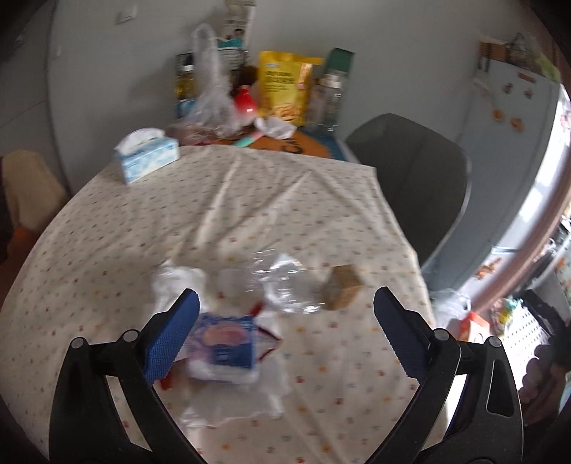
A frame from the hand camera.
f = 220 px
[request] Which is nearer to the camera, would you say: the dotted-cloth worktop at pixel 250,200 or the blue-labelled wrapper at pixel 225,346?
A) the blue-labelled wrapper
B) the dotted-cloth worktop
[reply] A
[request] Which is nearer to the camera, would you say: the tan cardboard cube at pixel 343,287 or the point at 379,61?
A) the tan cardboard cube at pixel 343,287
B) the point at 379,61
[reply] A
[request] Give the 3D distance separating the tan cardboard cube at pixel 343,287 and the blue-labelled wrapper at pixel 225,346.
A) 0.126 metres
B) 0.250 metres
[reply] A
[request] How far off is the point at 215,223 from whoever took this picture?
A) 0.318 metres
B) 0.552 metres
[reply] A
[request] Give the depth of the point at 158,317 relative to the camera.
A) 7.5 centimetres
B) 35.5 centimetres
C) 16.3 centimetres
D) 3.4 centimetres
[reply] A
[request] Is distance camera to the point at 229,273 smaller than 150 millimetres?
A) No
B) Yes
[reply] A
